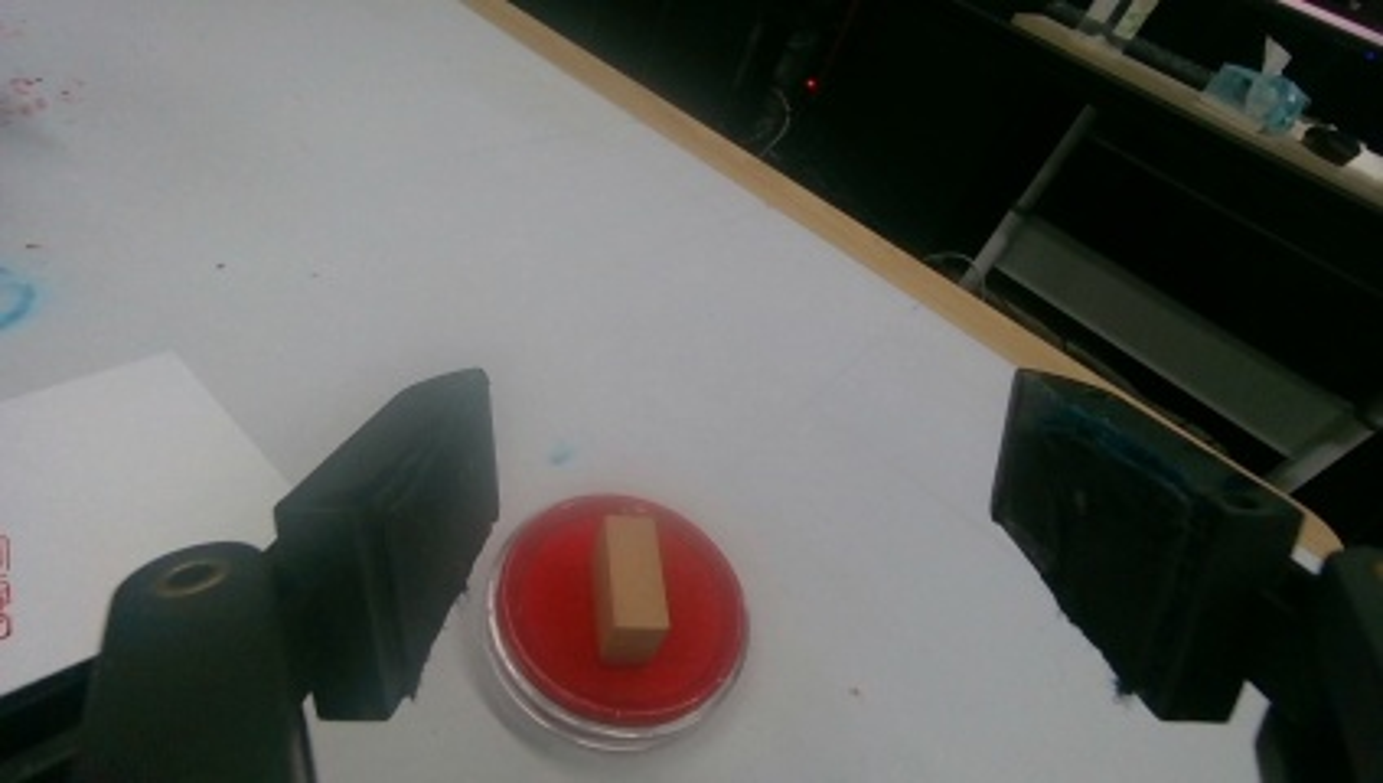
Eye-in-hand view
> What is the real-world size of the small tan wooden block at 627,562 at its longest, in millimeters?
Approx. 41 mm
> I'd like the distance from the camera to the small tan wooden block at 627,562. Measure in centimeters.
Approx. 19.4 cm
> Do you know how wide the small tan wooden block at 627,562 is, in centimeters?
Approx. 1.9 cm
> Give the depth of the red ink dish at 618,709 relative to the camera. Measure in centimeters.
Approx. 18.7 cm
